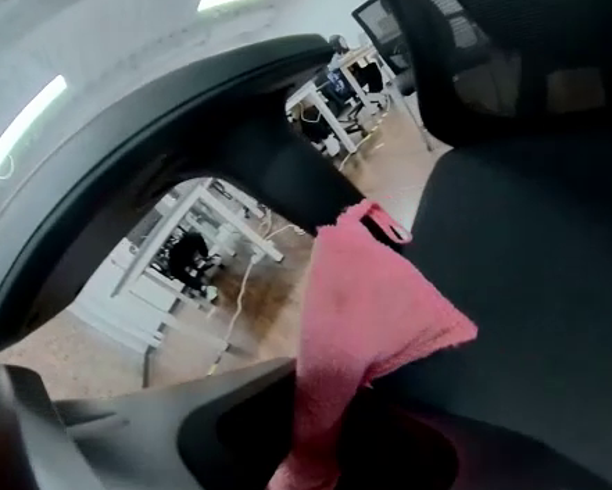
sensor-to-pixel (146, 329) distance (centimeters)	225.0
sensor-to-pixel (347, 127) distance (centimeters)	212.8
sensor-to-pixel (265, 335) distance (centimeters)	109.0
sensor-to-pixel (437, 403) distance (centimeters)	7.6
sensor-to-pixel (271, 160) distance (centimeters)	11.3
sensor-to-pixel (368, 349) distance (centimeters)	8.9
